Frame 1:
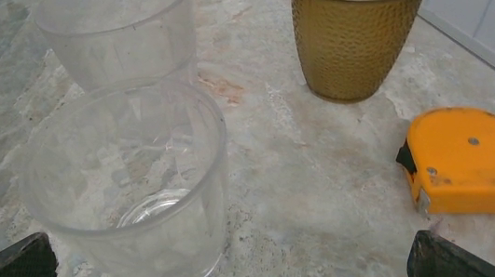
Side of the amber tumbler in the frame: right.
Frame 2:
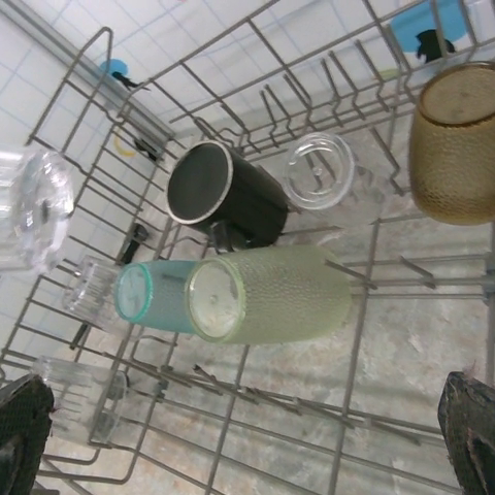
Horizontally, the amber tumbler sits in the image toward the right.
